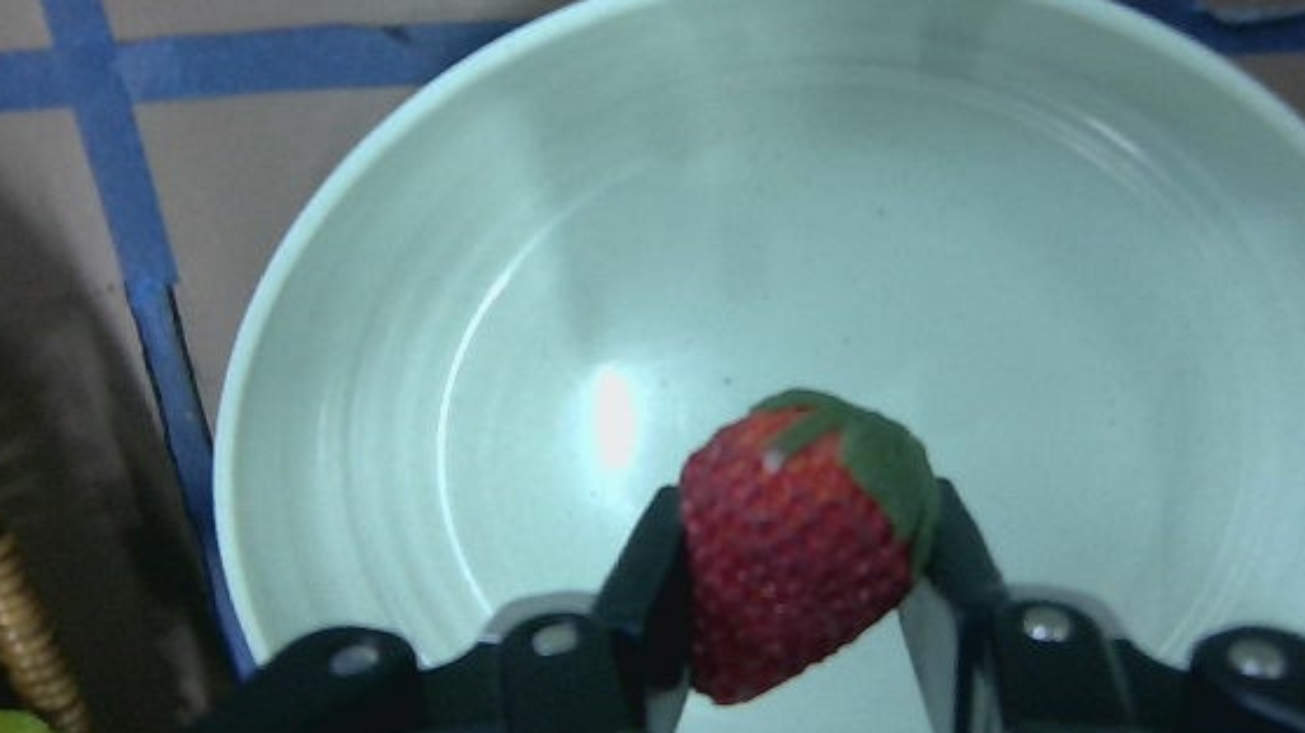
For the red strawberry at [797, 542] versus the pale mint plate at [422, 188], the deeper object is the pale mint plate.
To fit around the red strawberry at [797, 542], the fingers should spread 3.1 centimeters.
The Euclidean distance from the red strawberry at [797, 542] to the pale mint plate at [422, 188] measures 7.8 centimeters.
